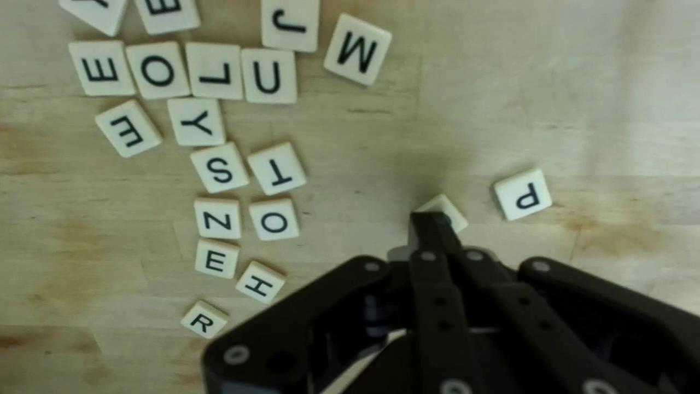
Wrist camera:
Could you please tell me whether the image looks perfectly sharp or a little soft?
The image looks a little soft and slightly blurry.

The surface at <179, 280> is how far from the camera? Measure in m.
0.20 m

What distance separates the tile near <441, 203> from the camera? Measure in m.
0.17 m

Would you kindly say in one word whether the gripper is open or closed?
Closed

Which one is deeper in the image, the surface at <521, 285> or the surface at <295, 101>?
The surface at <295, 101>

Between the surface at <116, 342> and the surface at <134, 137>, what's closest to the camera?
The surface at <134, 137>

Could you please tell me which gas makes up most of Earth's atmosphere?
Nitrogen makes up most of Earth's atmosphere.

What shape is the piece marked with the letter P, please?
It is roughly square with slightly rounded corners.

